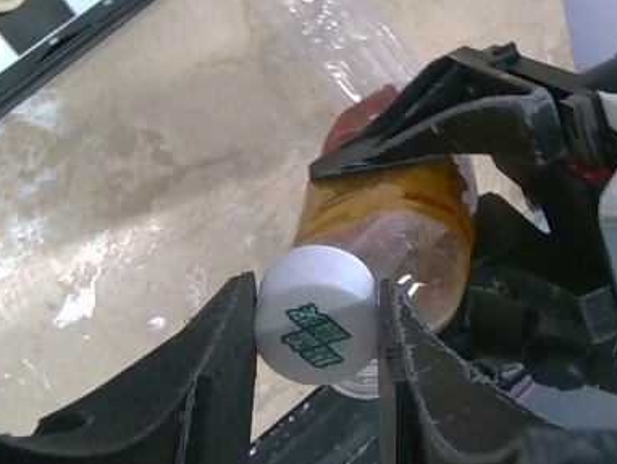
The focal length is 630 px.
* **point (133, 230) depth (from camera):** 0.359 m.
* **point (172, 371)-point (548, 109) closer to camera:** Point (172, 371).
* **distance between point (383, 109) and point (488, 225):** 0.072 m.
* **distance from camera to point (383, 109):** 0.288 m.
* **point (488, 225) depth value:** 0.267 m.
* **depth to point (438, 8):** 0.505 m.
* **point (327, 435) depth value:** 0.459 m.
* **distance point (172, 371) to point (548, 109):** 0.140 m.
